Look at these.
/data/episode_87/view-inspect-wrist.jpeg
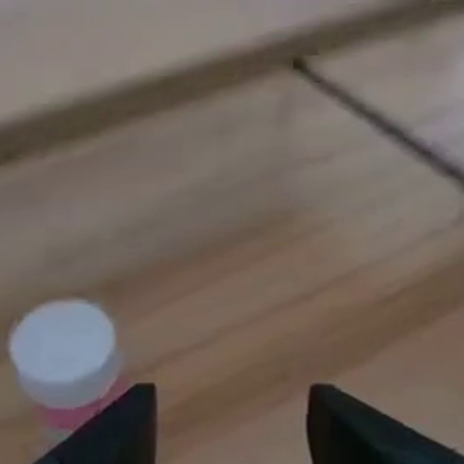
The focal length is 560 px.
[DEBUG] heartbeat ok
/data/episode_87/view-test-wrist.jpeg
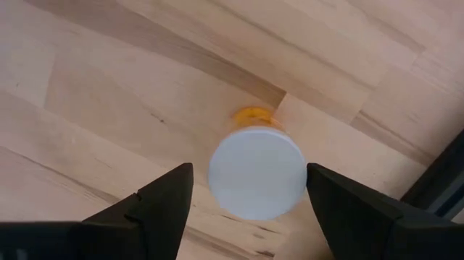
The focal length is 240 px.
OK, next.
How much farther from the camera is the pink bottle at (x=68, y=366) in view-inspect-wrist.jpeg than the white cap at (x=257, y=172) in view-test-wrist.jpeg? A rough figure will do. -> 4 in
